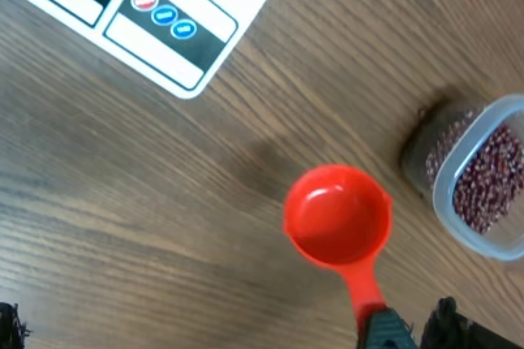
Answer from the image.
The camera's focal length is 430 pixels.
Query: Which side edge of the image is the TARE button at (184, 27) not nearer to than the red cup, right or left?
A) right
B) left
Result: A)
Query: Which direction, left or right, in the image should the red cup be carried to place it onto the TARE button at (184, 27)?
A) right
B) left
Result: B)
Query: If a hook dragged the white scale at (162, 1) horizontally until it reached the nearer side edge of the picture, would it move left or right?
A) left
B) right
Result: A)
